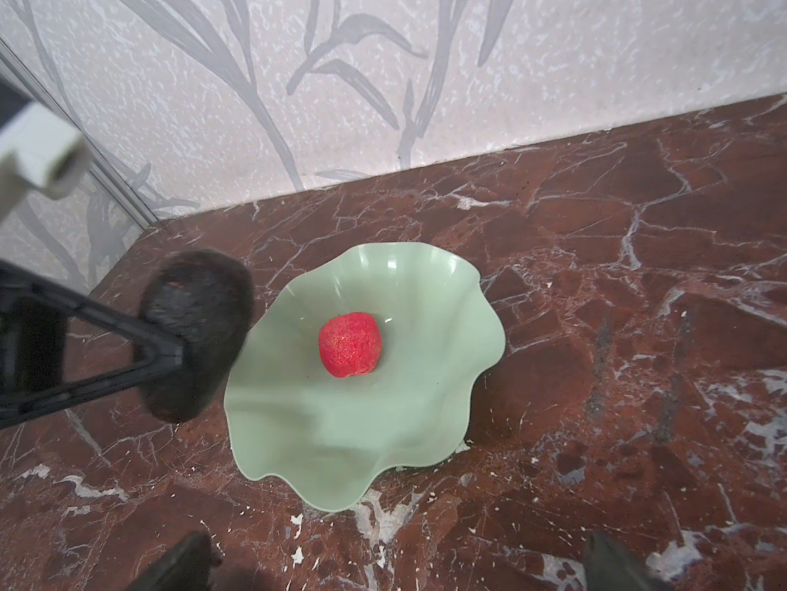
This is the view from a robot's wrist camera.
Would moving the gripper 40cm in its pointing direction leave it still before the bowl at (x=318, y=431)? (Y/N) N
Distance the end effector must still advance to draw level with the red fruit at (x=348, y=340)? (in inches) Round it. 9in ahead.
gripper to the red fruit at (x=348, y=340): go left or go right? Left, as far as I can tell.
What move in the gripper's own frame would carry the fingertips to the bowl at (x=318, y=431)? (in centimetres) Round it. Move the gripper 6cm left, 13cm down and 20cm forward.
